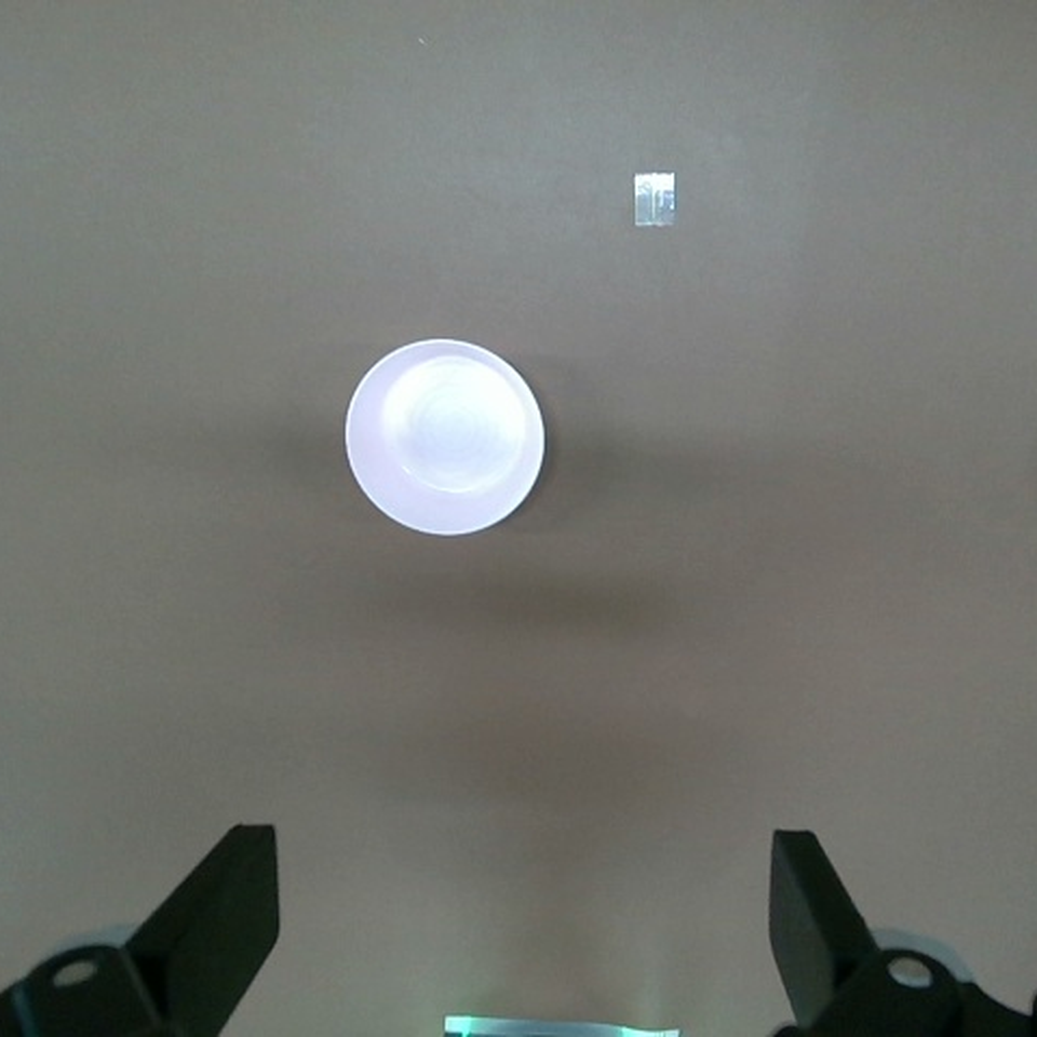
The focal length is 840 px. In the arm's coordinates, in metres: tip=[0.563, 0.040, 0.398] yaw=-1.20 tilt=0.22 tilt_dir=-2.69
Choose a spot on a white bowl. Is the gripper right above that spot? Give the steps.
White bowl: at (441, 426)
Going straight down, the gripper lands at: (552, 431)
Offset right in the picture ≈ -0.073 m
Offset up in the picture ≈ 0.006 m
Picture right, in the arm's axes = (cos(yaw), sin(yaw)) = (cos(-1.20), sin(-1.20)) = (0.362, -0.932)
Picture up, in the arm's axes = (-sin(yaw), cos(yaw)) = (0.932, 0.362)
Move = offset right × picture right + offset up × picture up = -0.073 × (0.362, -0.932) + 0.006 × (0.932, 0.362) = (-0.021, 0.070) m
Goal = tip + move = (0.563, 0.040) + (-0.021, 0.070) = (0.542, 0.110) m
Distance to move = √((-0.021)² + 0.070²) = 0.073 m
Lined up (within 0.02 m)? 0.073 ≥ 0.02, so no
